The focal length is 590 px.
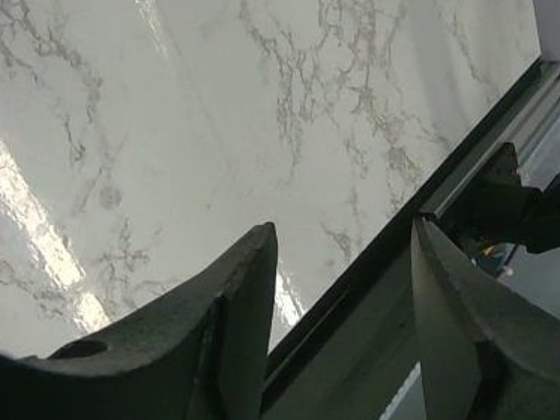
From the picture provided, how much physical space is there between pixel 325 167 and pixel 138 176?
0.160 m

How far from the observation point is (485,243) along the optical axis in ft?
2.039

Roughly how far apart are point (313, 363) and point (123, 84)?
0.262 m

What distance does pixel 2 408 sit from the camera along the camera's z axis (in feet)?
0.136

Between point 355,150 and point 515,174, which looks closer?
point 355,150

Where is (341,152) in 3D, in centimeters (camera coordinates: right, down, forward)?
(5.0, -4.7, 47.0)

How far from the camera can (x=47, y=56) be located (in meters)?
0.304

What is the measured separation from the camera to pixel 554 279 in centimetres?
83.2

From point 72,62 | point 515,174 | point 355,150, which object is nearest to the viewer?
point 72,62

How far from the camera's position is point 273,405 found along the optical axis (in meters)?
0.448

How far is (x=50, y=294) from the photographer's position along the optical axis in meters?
0.323

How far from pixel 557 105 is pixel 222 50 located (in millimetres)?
584

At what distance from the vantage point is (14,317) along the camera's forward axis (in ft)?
1.025

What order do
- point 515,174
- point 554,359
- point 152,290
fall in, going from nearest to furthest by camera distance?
point 554,359 < point 152,290 < point 515,174

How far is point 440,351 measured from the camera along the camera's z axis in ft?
0.332

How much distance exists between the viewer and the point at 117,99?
333mm

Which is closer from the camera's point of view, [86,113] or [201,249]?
[86,113]

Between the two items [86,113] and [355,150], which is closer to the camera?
[86,113]

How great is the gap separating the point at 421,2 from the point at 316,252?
0.255 m

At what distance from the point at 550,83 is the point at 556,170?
125mm

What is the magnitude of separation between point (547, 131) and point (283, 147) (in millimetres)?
494

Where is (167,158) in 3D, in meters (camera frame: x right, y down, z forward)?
(-0.066, -0.032, 0.360)

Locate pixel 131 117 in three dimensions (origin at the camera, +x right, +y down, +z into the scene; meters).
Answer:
(-0.083, -0.053, 0.340)
